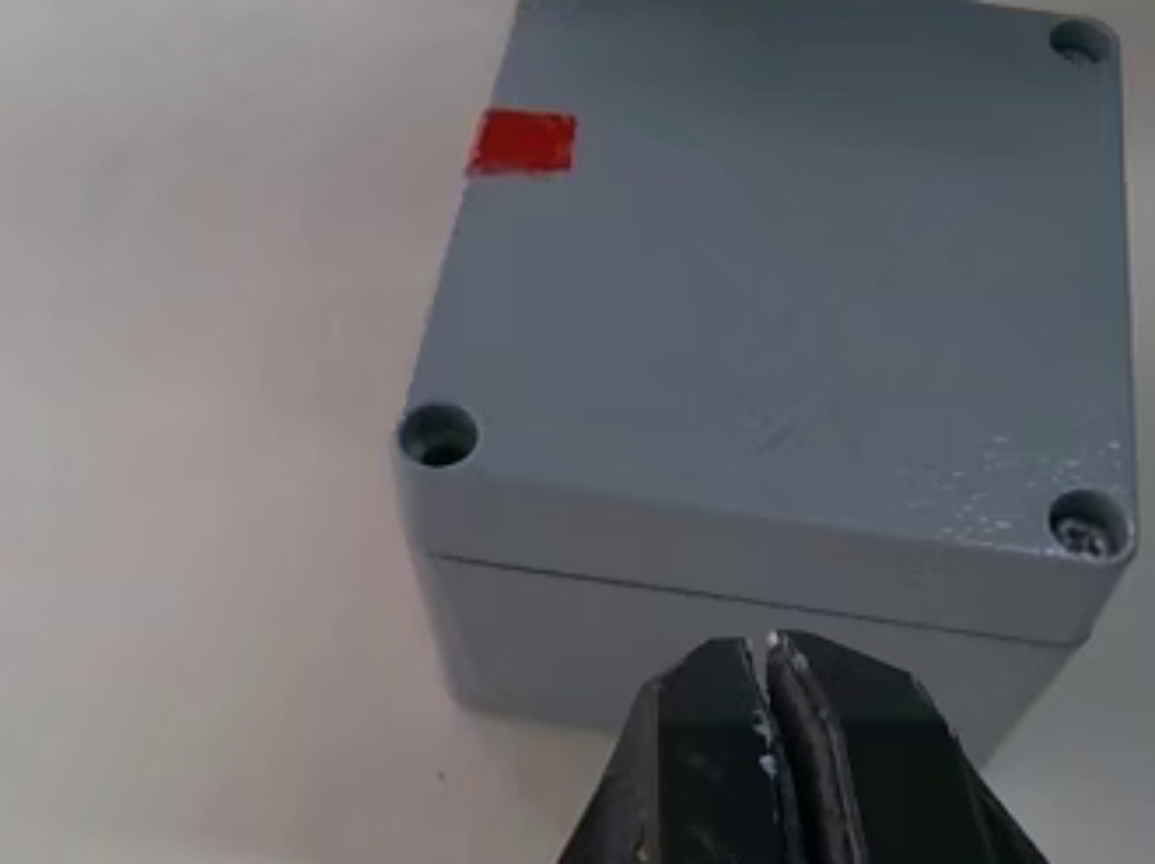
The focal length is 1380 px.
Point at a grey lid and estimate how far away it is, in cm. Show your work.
Pixel: (789, 348)
Edge pixels: (454, 245), (1123, 339)
Span in the image = sqrt((1123 - 454)^2 + (339 - 245)^2) = 676 px
Physical span: about 6.7 cm
Distance from the camera = focal length * physical span / span in the image = 1380 * 6.7 / 676 = 13.7 cm
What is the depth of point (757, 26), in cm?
15.6
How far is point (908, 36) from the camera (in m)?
0.157
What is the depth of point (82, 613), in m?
0.175
